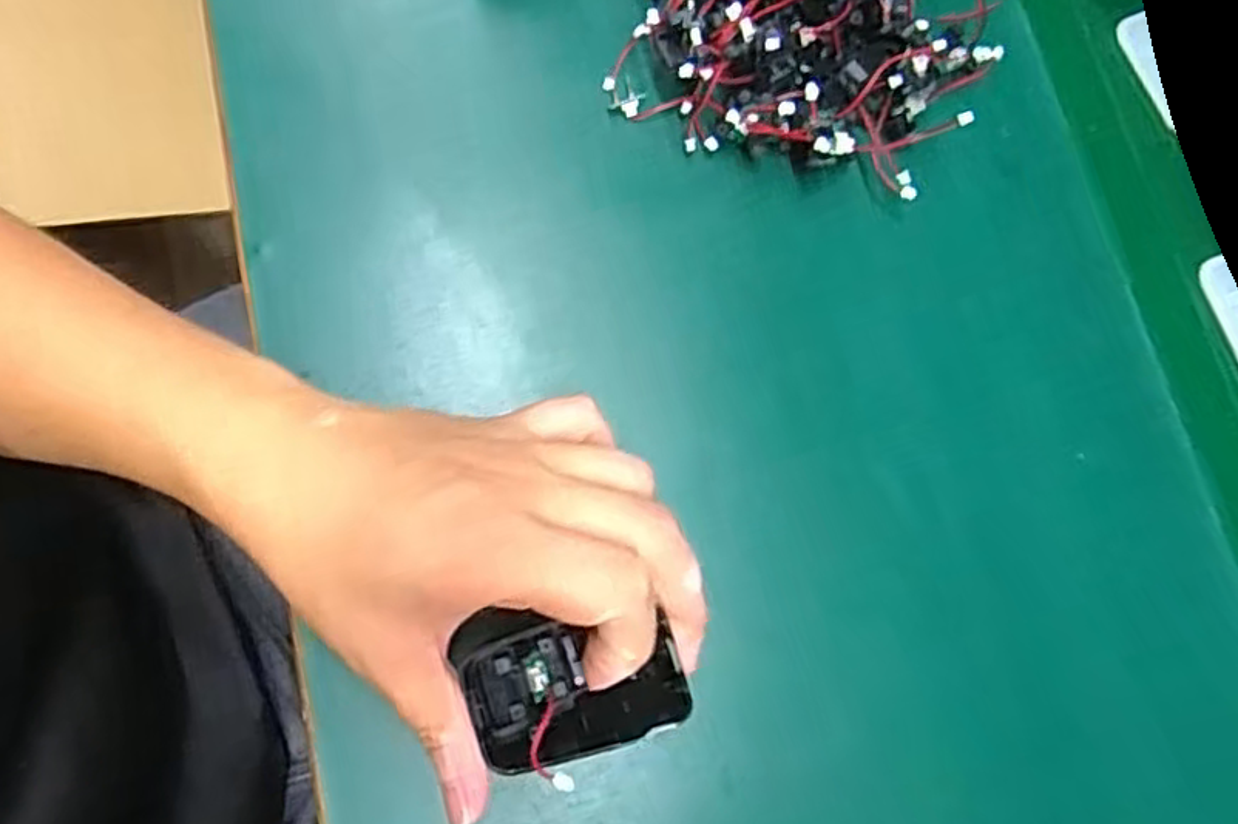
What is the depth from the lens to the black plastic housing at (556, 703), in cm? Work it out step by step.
Opposite edges: (462, 692), (692, 694)
Actual size across the view ≈ 7.7 cm
Apparent size = √((692 - 462)² + (694 - 692)²) = 230 px
Focal length ≈ 950 px
Distance from the camera = focal length × actual size / apparent size = 950 × 7.7 / 230 = 31.8 cm
